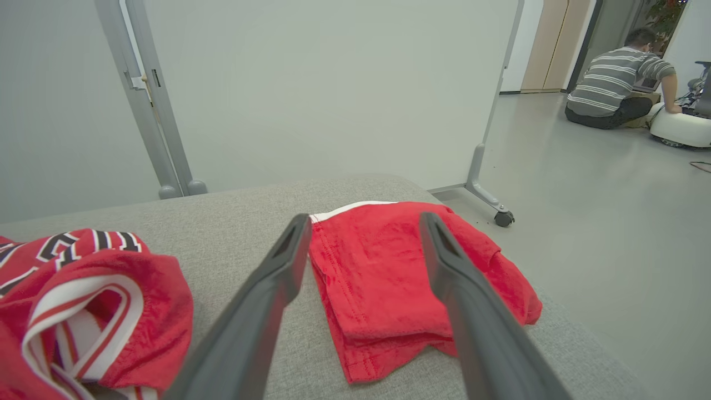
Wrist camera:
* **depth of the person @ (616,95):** 182.6 centimetres.
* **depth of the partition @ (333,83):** 65.9 centimetres.
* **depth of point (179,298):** 17.9 centimetres.
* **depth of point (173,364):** 16.5 centimetres.
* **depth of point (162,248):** 27.4 centimetres.
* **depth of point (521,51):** 290.1 centimetres.
